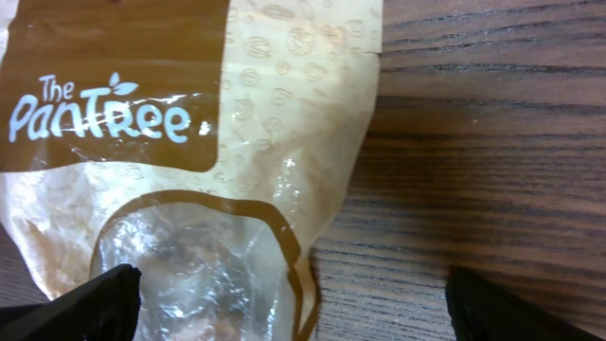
Question: From the fingertips, how far forward (along the gripper axis) is the packet?
Answer: About 0.8 inches, forward only.

Question: Side of the packet with respect to the end effector: left or right?
Answer: For the packet, it's left.

Question: vertical offset, wrist-cam image, gripper line to the packet
Answer: Shift 1.9 inches up to line up.

